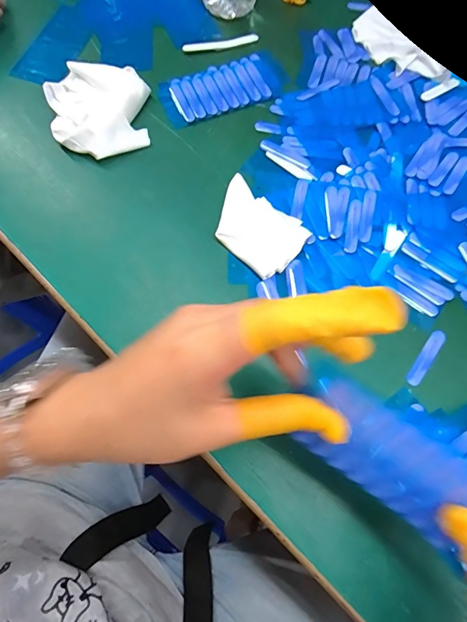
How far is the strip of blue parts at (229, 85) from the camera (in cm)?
38.3
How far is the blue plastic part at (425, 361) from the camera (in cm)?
28.8
